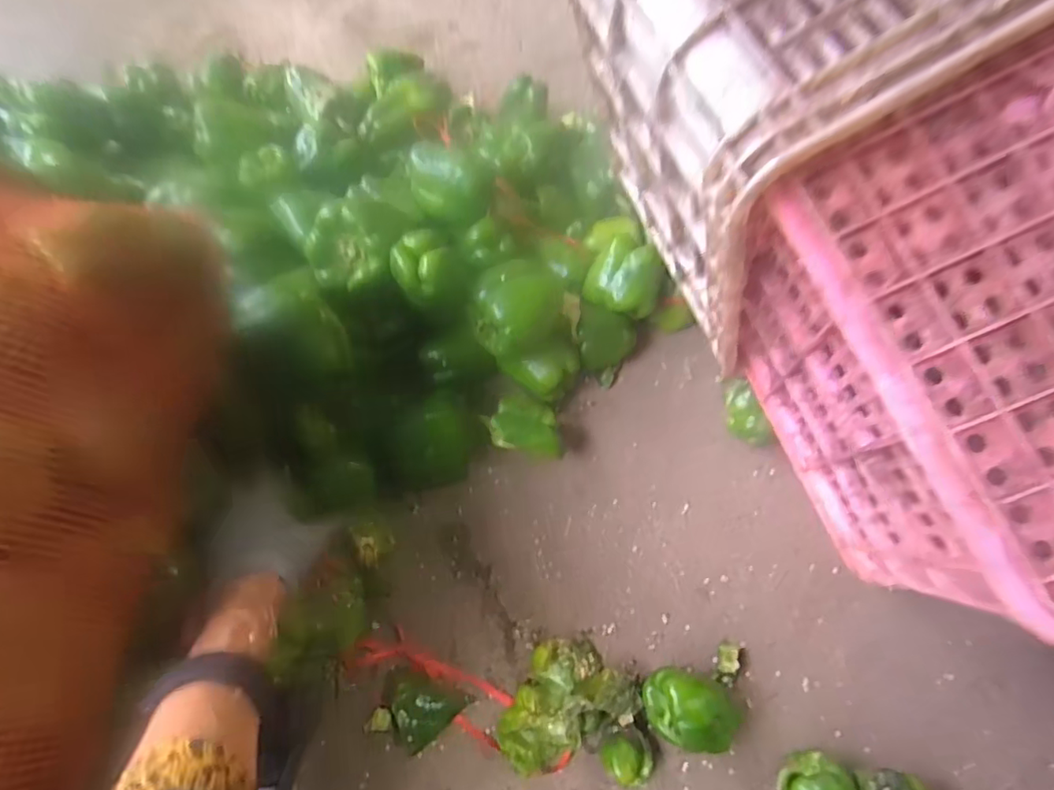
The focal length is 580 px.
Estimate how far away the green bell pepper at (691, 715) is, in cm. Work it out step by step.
Edge pixels: (643, 710), (742, 710)
True span: about 9.1 cm
Span in the image = 742 - 643 = 99 px
Distance = focal length * true span / span in the image = 580 * 9.1 / 99 = 53.3 cm
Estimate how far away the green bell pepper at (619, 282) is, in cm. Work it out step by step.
Edge pixels: (591, 263), (663, 290)
True span: about 8.8 cm
Span in the image = sqrt((663 - 591)^2 + (290 - 263)^2) = 77 px
Distance = focal length * true span / span in the image = 580 * 8.8 / 77 = 66.3 cm
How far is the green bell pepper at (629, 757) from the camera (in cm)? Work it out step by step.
Edge pixels: (627, 728), (627, 787)
True span: about 5.5 cm
Span in the image = 787 - 728 = 59 px
Distance = focal length * true span / span in the image = 580 * 5.5 / 59 = 54.1 cm
